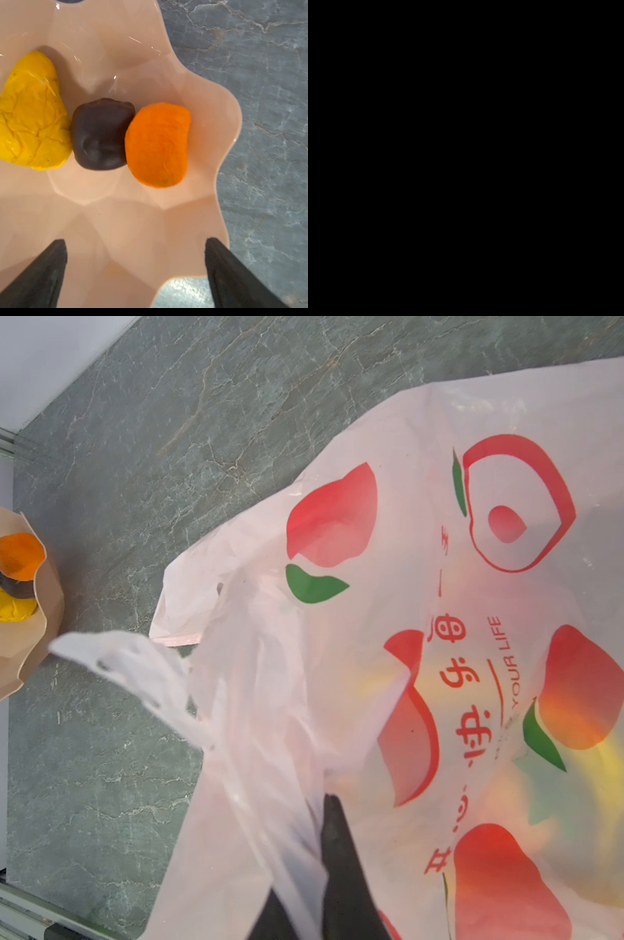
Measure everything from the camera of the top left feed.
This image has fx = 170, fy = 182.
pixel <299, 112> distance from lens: 20 cm
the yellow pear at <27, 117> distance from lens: 11 cm
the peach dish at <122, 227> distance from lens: 17 cm
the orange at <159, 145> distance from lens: 11 cm
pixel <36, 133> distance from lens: 11 cm
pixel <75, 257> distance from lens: 16 cm
